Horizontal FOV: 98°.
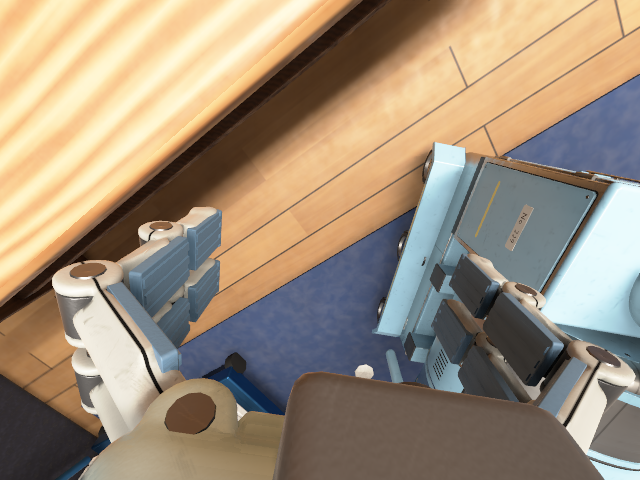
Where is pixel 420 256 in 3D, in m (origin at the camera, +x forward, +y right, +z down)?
(0.909, 0.325, 0.053)

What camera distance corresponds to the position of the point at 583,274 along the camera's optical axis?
1.350ft

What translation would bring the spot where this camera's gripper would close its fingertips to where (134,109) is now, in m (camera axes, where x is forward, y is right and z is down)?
(0.064, -0.148, -0.116)

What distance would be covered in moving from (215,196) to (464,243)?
828 millimetres

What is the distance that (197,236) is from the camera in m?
0.11

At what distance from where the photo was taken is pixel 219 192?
1020 millimetres

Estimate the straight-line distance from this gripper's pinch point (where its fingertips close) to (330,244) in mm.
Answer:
941

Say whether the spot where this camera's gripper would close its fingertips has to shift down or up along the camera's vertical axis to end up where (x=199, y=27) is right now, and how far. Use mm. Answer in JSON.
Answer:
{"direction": "up", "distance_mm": 161}

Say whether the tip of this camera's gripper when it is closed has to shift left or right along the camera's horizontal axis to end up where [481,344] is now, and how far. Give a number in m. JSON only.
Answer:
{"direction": "right", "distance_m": 0.063}

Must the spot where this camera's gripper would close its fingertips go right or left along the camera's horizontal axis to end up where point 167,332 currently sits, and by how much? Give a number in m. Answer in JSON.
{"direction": "left", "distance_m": 0.063}

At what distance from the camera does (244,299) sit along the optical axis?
1.21 meters

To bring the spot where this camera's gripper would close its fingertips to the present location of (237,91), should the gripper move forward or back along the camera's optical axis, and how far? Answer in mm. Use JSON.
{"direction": "forward", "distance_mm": 62}

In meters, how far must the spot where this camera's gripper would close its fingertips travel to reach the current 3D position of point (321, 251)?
0.95

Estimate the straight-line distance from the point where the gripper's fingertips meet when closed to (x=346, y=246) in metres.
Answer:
0.95

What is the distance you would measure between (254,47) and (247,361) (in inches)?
54.34

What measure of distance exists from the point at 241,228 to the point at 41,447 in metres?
1.60

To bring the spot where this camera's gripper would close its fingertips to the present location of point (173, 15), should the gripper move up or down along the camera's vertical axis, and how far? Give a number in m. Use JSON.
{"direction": "up", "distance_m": 0.167}

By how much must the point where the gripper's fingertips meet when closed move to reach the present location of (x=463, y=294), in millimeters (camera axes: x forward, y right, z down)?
(-15, 60, 9)

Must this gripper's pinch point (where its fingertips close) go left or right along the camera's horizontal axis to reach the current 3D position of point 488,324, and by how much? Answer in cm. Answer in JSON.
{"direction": "right", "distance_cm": 6.0}

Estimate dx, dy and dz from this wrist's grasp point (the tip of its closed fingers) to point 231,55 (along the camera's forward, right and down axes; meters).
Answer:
(0.047, -0.070, -0.146)
